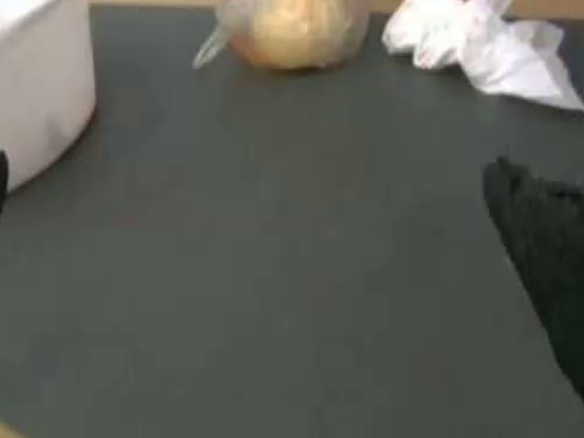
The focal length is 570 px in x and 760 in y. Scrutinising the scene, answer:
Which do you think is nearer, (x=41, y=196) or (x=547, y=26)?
(x=41, y=196)

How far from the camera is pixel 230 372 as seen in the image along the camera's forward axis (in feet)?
0.84

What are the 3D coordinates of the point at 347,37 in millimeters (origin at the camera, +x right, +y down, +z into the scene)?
(41, -104, 441)

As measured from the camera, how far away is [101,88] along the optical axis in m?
0.47

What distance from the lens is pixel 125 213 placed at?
0.34 m

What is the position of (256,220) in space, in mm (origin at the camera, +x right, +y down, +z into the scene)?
(-21, 0, 329)

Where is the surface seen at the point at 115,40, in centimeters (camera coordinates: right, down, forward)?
(-17.8, -13.6, 54.8)

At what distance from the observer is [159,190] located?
0.36 metres

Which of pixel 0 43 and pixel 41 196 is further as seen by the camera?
pixel 41 196

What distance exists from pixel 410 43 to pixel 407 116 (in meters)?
0.07

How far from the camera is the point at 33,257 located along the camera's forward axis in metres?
0.32

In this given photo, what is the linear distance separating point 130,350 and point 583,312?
0.695 feet

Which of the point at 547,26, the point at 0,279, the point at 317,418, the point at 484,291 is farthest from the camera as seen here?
the point at 547,26

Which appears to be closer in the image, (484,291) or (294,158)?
(484,291)

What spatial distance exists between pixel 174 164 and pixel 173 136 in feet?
0.11

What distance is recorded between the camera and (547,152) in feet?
1.14

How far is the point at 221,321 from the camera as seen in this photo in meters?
0.28

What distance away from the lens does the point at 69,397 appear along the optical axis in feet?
0.83

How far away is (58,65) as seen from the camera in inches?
14.49

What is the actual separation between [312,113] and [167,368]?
0.629ft

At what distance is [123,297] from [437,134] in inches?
8.08

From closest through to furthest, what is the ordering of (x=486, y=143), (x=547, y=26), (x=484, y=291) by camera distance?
(x=484, y=291) < (x=486, y=143) < (x=547, y=26)

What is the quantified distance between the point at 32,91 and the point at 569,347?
337mm
